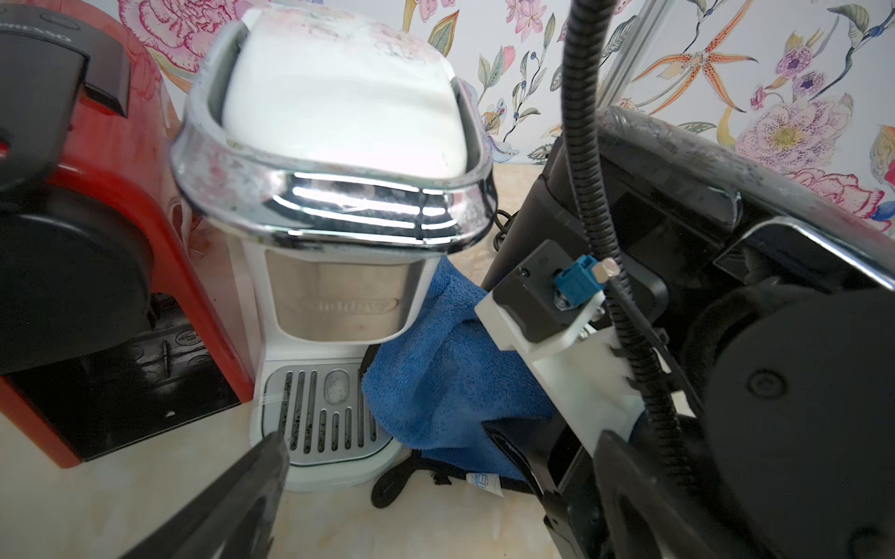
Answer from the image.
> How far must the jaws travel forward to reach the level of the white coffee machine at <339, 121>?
3.6 centimeters.
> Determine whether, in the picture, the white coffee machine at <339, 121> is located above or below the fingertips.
Above.
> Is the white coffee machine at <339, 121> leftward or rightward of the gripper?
Left.
